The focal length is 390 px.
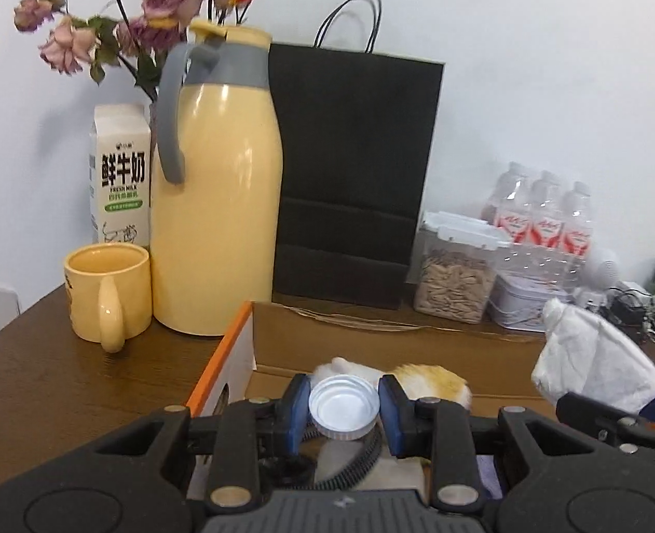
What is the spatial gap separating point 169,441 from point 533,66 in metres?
0.661

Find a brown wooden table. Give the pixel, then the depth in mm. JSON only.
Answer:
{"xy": [37, 372], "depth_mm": 276}

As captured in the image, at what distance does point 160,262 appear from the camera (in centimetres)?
36.8

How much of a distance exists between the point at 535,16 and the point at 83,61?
0.654 meters

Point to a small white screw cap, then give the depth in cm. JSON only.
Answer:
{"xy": [343, 404], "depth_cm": 14.1}

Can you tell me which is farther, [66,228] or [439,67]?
[66,228]

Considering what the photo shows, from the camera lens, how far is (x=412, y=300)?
544mm

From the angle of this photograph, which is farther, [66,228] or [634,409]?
[66,228]

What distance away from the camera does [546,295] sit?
483mm

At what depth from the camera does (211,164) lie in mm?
332

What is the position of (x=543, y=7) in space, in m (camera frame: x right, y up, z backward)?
(0.344, 0.433, -0.457)

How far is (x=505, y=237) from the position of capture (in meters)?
0.479

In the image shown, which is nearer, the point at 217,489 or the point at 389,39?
the point at 217,489

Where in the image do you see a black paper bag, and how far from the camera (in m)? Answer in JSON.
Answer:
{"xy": [353, 174], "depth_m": 0.471}

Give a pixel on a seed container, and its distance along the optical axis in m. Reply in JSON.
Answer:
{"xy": [458, 279], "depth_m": 0.482}

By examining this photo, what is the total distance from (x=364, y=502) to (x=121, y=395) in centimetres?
29.3

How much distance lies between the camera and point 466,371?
1.085ft

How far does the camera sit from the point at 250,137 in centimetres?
34.6

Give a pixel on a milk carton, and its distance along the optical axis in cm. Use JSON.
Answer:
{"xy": [120, 174], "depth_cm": 41.8}

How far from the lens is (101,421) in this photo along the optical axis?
24.6 cm

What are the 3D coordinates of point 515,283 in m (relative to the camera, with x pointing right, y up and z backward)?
(0.262, -0.021, -0.499)

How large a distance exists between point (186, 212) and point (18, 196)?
23.13 inches

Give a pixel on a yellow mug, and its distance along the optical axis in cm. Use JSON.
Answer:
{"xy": [106, 294], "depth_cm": 30.2}
